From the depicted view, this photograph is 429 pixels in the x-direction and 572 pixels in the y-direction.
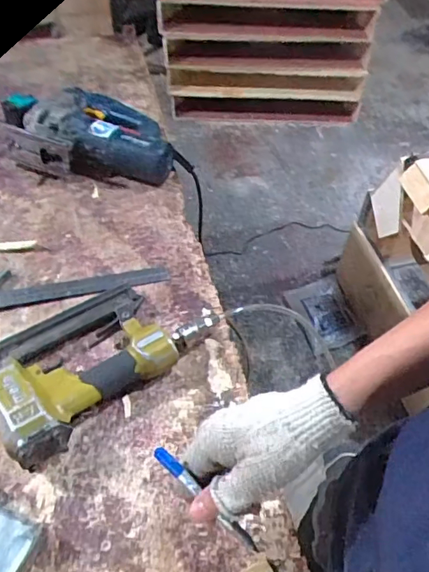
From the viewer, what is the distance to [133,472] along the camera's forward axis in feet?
1.709

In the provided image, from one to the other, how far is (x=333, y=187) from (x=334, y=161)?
0.157 meters

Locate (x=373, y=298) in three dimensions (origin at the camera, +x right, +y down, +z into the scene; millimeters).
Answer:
(439, 33, 1381)

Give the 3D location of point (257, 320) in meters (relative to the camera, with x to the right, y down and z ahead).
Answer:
(0.125, 0.099, 1.443)

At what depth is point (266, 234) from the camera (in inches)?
66.63

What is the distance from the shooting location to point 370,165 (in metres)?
1.814

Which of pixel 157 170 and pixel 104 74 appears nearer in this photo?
pixel 157 170

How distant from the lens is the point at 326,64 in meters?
1.852

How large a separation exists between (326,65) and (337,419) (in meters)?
1.785

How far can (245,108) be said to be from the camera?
6.602ft

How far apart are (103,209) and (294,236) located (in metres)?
1.032

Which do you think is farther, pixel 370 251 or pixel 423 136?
pixel 423 136

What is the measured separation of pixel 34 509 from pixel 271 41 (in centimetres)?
177.1

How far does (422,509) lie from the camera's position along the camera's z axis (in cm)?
29.8

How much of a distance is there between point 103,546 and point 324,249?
1.301 meters

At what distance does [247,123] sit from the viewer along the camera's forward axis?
202.3cm

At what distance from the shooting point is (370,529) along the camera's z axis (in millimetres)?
375

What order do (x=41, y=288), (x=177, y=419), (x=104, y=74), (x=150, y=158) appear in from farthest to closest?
1. (x=104, y=74)
2. (x=150, y=158)
3. (x=41, y=288)
4. (x=177, y=419)

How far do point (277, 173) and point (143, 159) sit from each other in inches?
46.30

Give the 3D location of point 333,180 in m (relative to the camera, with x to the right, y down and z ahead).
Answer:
(0.432, -0.383, 1.802)

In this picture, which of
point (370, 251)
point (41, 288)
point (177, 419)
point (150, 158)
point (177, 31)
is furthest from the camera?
point (177, 31)

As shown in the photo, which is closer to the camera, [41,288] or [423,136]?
[41,288]

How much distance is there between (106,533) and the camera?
1.593ft
